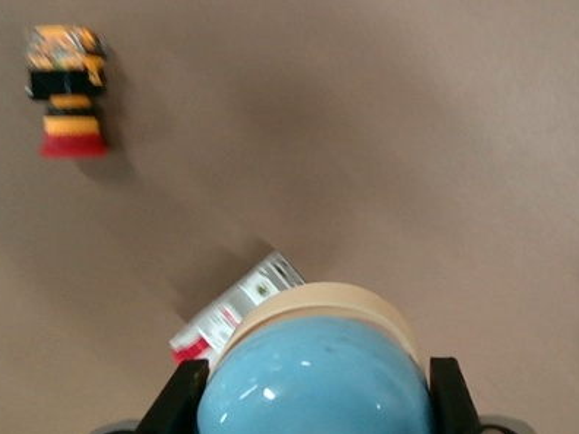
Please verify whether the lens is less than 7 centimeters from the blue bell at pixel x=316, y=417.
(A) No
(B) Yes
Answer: A
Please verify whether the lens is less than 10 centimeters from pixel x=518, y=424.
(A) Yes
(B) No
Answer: B
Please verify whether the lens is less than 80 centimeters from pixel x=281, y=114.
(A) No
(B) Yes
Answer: B
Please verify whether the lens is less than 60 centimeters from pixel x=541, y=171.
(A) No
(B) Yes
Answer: B
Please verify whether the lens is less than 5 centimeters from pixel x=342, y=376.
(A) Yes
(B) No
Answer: B
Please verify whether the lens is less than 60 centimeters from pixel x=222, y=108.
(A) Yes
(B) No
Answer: A
